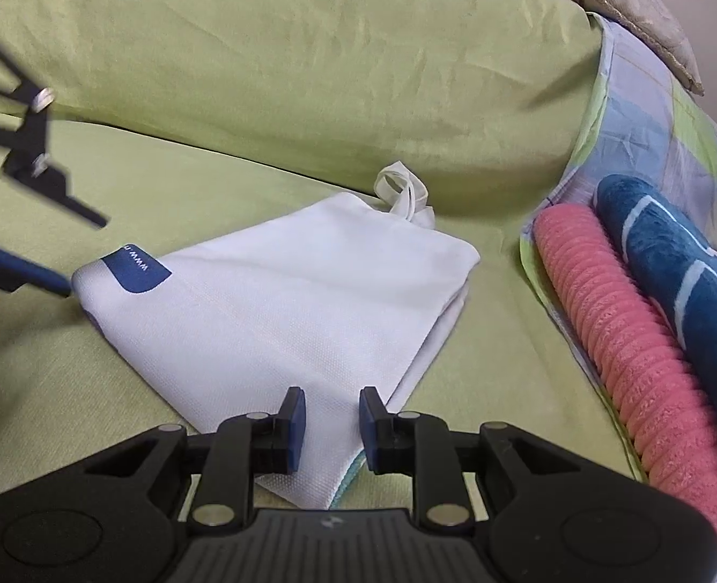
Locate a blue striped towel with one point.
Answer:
(689, 282)

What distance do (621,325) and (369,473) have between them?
282mm

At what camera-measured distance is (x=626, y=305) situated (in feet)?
1.066

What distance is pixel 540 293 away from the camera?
0.479 meters

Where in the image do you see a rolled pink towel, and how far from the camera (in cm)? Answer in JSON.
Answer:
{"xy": [625, 346], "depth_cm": 29.5}

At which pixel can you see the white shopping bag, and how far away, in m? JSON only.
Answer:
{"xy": [287, 308], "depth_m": 0.189}

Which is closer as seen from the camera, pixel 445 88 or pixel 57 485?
pixel 57 485

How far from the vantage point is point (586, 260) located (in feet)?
1.332

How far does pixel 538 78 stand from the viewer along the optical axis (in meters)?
0.471

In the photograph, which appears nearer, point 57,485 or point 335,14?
point 57,485

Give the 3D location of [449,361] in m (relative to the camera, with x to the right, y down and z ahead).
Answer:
(0.067, 0.050, 0.283)

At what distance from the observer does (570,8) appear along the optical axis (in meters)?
0.434

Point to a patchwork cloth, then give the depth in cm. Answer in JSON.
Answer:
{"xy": [635, 121], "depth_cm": 45.8}

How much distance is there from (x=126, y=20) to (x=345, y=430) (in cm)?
70.4

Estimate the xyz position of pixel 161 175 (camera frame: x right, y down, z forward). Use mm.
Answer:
(-216, -130, 391)

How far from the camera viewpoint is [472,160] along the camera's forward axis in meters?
0.533

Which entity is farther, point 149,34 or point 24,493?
point 149,34

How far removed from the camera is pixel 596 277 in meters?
0.378

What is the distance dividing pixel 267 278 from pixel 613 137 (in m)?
0.554

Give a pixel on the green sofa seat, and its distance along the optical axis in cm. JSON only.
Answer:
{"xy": [45, 389], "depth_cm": 13.7}

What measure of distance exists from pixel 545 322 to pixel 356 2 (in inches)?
19.35

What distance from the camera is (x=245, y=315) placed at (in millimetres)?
176
